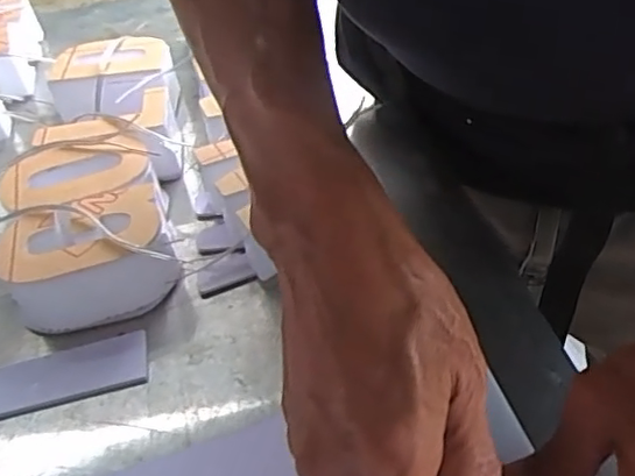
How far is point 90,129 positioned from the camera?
45.1cm

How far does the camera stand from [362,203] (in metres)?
0.240

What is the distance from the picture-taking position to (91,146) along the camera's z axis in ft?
1.427

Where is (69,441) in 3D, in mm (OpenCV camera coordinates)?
(-117, 96, 343)

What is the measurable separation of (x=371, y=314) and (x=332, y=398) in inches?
1.20

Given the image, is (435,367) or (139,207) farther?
(139,207)

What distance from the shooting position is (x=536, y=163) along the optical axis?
42.9cm

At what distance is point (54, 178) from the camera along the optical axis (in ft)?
1.373

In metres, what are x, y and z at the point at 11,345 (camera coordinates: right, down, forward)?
(-0.165, 0.057, 0.391)

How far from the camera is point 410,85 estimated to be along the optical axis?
42.1 cm

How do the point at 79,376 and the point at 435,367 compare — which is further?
the point at 79,376

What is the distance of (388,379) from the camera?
0.221 metres

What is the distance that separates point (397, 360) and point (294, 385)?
4.4 centimetres

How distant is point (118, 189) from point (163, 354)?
102 millimetres

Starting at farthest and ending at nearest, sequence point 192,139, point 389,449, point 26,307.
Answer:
point 192,139
point 26,307
point 389,449

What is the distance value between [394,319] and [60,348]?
0.745 ft

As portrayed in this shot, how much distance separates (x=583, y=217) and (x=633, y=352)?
125 mm

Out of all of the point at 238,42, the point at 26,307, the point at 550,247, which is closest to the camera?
the point at 238,42

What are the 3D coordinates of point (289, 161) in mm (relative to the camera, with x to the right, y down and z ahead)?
(-10, -29, 250)

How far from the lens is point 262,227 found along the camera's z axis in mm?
262

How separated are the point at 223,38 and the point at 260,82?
0.111 ft

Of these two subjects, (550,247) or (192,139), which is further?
(192,139)

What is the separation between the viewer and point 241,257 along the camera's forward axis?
0.399 metres
